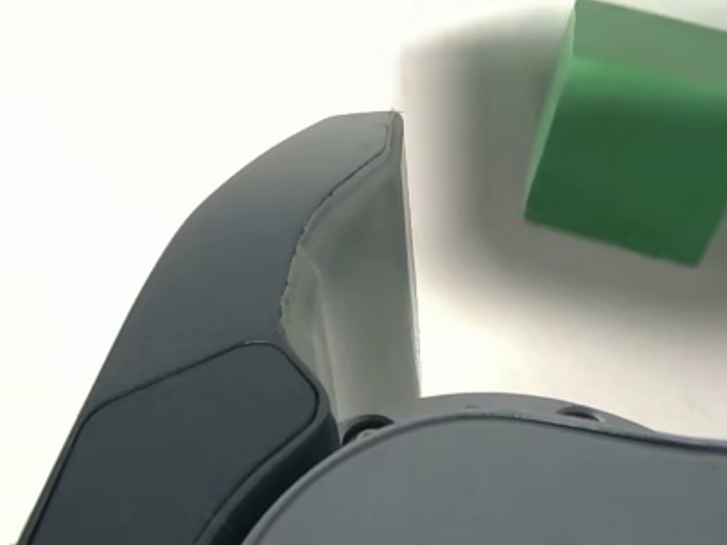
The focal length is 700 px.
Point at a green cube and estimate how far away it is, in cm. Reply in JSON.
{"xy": [657, 115], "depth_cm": 13.4}
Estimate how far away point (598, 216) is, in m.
0.148
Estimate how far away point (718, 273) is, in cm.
19.7
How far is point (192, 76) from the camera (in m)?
0.204
